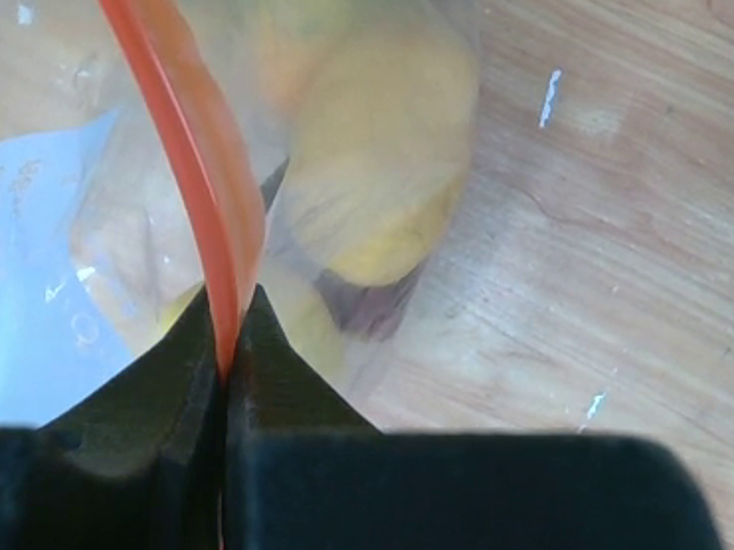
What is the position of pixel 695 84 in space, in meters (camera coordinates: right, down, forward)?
(0.142, -0.083, 0.346)

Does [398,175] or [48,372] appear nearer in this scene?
[398,175]

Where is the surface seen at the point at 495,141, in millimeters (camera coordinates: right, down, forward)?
(58, -61, 355)

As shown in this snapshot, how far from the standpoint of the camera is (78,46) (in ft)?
1.16

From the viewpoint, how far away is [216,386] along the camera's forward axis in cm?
9.6

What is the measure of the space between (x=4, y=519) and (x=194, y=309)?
0.307 ft

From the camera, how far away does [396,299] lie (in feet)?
1.20

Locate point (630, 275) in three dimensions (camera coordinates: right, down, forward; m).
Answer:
(0.117, 0.000, 0.365)

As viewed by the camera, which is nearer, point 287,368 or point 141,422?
point 141,422

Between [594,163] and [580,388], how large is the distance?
105 mm

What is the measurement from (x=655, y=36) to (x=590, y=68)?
1.17 inches

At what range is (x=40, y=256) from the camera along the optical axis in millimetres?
366

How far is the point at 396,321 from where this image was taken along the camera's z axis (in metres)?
0.37

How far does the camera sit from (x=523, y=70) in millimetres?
348

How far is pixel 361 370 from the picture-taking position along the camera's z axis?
379 mm

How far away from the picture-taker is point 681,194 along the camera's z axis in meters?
0.36

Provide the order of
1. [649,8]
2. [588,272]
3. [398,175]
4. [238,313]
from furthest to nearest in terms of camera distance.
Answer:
1. [588,272]
2. [649,8]
3. [398,175]
4. [238,313]

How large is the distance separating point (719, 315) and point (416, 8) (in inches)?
7.65

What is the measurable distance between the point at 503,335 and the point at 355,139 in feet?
0.46

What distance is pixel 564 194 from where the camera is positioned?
1.178 feet

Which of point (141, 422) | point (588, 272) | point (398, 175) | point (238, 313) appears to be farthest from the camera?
point (588, 272)

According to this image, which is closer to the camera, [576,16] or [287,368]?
[287,368]

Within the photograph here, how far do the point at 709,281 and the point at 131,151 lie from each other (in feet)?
0.88
